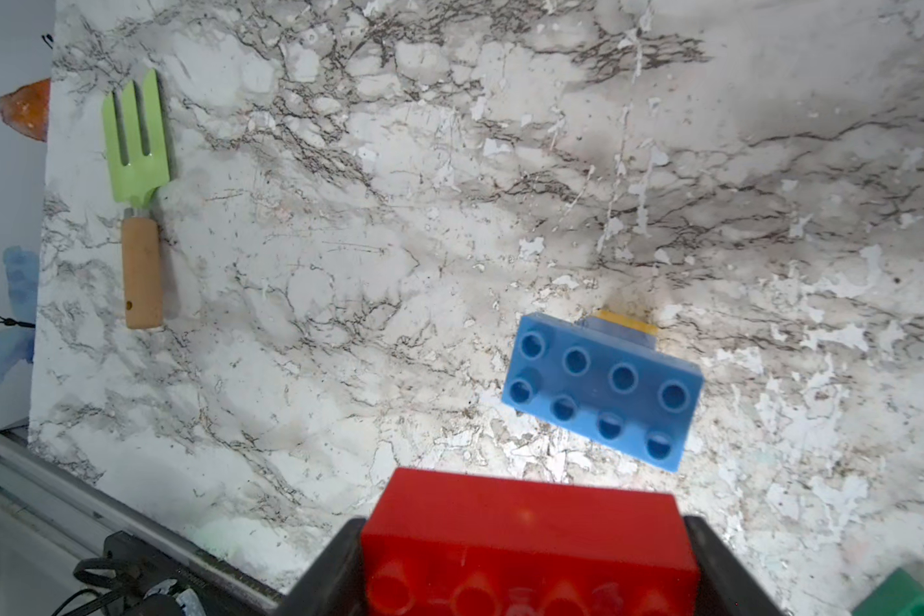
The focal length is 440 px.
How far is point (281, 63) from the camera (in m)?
0.31
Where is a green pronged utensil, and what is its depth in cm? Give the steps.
Location: (139, 172)
Endpoints: (128, 84), (157, 326)
Apparent size = sqrt((157 - 128)**2 + (326 - 84)**2) = 244 px
True size ~ 18.6 cm
Distance = focal length * true size / apparent size = 440 * 18.6 / 244 = 33.5 cm
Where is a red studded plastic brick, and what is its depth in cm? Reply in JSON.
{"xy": [532, 580], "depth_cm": 7.7}
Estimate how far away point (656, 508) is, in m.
0.09
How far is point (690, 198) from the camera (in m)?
0.23
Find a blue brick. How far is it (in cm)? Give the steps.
Location: (589, 380)
Endpoints: (513, 353), (691, 421)
Apparent size = sqrt((691 - 513)**2 + (421 - 353)**2) = 191 px
True size ~ 6.2 cm
Distance = focal length * true size / apparent size = 440 * 6.2 / 191 = 14.3 cm
